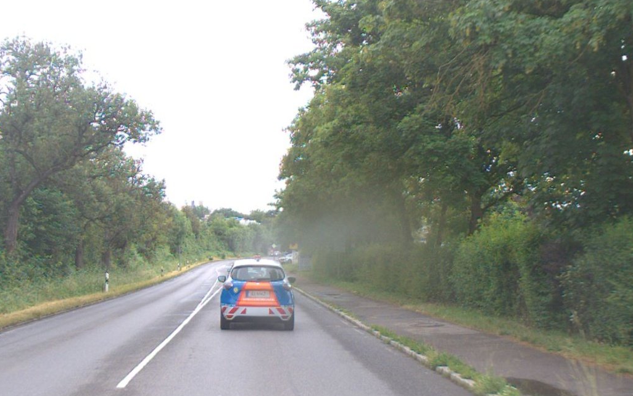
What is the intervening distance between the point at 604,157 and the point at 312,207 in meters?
45.5

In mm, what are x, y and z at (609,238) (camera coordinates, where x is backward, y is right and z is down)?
(-17960, 5216, 686)

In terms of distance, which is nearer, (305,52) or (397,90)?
(397,90)

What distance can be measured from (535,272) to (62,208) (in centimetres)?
3152

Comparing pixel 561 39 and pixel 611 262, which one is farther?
pixel 611 262

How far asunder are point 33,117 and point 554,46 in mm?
28479

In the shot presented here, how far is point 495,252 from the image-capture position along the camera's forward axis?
2566 cm

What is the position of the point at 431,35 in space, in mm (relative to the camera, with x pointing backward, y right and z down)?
(-20078, 2265, -3051)

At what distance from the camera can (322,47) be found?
157 feet

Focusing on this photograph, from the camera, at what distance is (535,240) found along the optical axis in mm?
21794

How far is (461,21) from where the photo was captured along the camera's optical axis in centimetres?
1631

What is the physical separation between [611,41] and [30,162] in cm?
3103

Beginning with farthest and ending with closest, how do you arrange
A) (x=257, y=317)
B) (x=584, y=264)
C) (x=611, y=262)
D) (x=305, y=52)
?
1. (x=305, y=52)
2. (x=257, y=317)
3. (x=584, y=264)
4. (x=611, y=262)

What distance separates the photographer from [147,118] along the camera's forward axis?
41414 millimetres

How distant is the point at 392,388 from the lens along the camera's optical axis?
481 inches

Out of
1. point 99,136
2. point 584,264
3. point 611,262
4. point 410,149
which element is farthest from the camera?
point 99,136

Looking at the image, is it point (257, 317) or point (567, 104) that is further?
point (257, 317)

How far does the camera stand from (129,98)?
4083 centimetres

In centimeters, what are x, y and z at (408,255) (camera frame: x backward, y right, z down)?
(-4095, 377, 225)

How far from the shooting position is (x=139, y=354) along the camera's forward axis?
15961 mm

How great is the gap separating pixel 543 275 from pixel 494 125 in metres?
3.63

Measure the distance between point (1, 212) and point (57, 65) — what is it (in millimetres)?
6465

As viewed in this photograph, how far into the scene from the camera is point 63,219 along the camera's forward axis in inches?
1937
